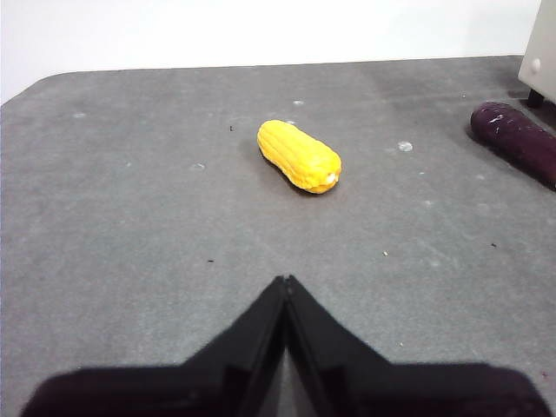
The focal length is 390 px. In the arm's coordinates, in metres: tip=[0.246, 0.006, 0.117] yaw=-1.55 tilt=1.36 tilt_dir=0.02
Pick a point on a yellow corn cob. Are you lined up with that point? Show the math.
Yellow corn cob: pixel (299, 156)
Spot straight below the gripper: below the picture
Gap right in the picture ≈ 0.012 m
Gap up in the picture ≈ 0.241 m
Picture right, in the arm's axes = (cos(yaw), sin(yaw)) = (cos(-1.55), sin(-1.55)) = (0.021, -1.000)
Picture up, in the arm's axes = (-sin(yaw), cos(yaw)) = (1.000, 0.021)
Move = gap right · picture right + gap up · picture up = 0.012 · (0.021, -1.000) + 0.241 · (1.000, 0.021) = (0.241, -0.007) m
Goal = tip + move = (0.246, 0.006) + (0.241, -0.007) = (0.487, -0.001) m
Length of the move = √(0.241² + (-0.007)²) = 0.241 m
Lined up (within 0.02 m)? 0.241 ≥ 0.02, so no
